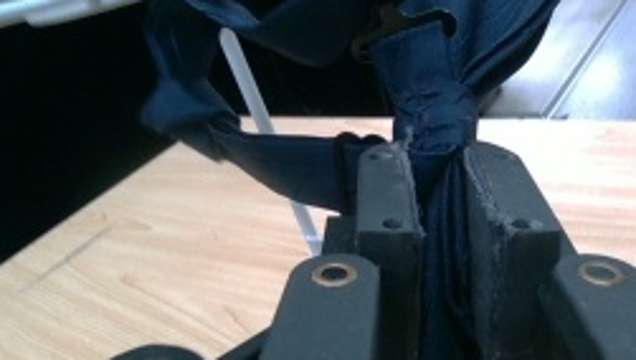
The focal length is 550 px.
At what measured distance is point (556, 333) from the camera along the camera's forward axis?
6.9cm

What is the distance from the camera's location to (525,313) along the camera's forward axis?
7.6cm

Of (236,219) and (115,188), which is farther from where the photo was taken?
(115,188)

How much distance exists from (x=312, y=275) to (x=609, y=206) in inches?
11.48

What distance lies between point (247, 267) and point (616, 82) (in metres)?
1.770

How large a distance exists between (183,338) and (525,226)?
0.309m

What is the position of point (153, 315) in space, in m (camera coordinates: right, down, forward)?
(-0.106, 0.089, 0.382)

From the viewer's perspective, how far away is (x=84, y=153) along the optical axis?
1204 mm

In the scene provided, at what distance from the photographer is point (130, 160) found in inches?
50.65

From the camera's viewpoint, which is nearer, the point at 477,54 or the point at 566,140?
the point at 477,54

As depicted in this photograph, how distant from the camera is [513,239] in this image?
73 millimetres

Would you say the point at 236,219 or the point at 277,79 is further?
the point at 277,79

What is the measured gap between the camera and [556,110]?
1.746 meters

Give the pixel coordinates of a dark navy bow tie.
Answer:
(432,49)

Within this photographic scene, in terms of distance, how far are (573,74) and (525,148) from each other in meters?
1.773

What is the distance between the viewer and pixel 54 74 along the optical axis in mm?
1144

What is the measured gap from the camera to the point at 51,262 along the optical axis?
0.508 metres

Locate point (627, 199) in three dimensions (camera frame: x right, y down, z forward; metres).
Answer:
(0.184, 0.012, 0.307)
